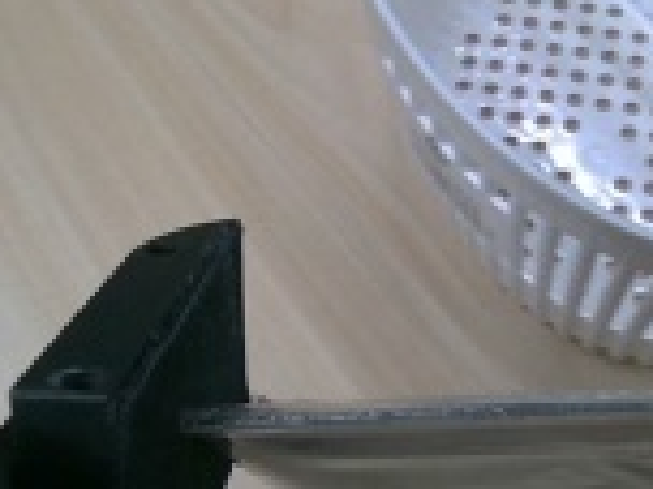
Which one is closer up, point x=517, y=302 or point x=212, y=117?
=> point x=517, y=302
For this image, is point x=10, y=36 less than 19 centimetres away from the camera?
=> no
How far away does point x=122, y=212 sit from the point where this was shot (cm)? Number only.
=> 28.5
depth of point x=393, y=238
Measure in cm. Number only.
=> 27.0
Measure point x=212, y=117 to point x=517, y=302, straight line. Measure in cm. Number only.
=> 11.1
